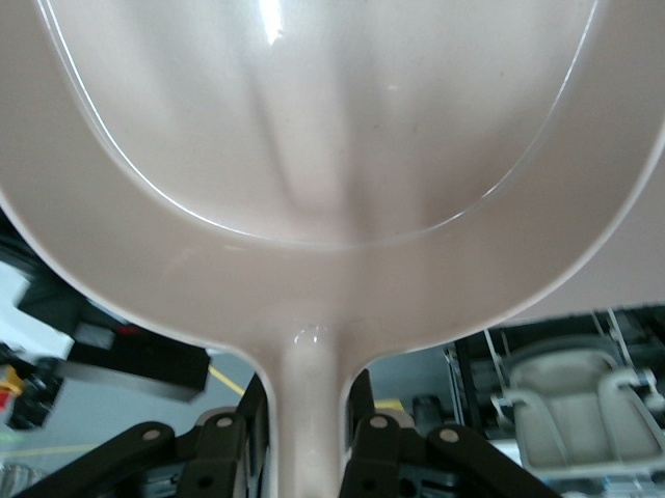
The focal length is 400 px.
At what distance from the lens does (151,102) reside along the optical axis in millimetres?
165

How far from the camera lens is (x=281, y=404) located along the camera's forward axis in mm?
134

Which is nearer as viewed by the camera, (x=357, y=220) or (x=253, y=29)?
(x=253, y=29)

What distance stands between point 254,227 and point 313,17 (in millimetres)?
90

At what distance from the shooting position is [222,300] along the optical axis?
158 millimetres

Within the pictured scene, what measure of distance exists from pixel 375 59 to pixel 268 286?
102mm

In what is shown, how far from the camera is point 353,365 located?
5.61 inches

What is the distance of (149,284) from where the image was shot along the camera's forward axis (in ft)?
0.484

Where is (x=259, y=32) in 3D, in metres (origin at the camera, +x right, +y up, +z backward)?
(-0.030, 0.086, -0.155)

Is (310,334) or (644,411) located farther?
(644,411)

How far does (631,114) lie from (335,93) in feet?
0.344

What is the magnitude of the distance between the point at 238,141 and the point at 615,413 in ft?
5.761

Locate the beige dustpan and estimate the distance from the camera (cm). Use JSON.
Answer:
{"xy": [334, 136], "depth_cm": 17.4}

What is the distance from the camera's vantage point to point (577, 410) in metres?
1.527

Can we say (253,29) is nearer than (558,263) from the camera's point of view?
No

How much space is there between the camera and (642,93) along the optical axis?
0.126m

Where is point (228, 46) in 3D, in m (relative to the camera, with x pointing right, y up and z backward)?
(-0.042, 0.081, -0.157)

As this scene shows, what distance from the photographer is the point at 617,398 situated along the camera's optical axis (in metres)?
1.467
